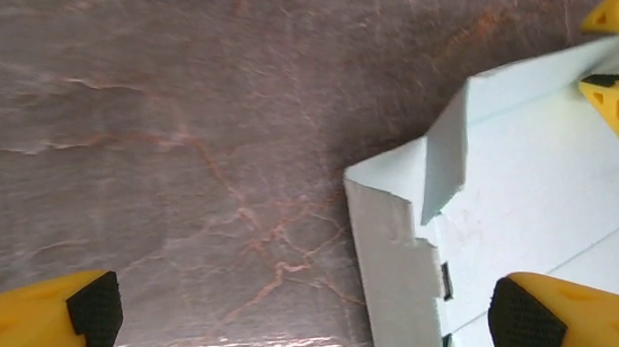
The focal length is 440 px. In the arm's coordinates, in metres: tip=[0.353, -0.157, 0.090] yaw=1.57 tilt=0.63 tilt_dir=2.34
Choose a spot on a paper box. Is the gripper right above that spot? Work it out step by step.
Paper box: pixel (519, 183)
Spot straight below the gripper: (211, 217)
Error right in the picture ≈ 0.157 m
Error up in the picture ≈ 0.001 m
Picture right, in the arm's axes = (cos(yaw), sin(yaw)) = (cos(1.57), sin(1.57)) = (0.001, 1.000)
Picture up, in the arm's axes = (-sin(yaw), cos(yaw)) = (-1.000, 0.001)
Move = error right × picture right + error up × picture up = 0.157 × (0.001, 1.000) + 0.001 × (-1.000, 0.001) = (-0.001, 0.157) m
Goal = tip + move = (0.353, -0.157) + (-0.001, 0.157) = (0.352, 0.000) m
Distance to move = √((-0.001)² + 0.157²) = 0.157 m
Lined up (within 0.02 m)? 0.157 ≥ 0.02, so no
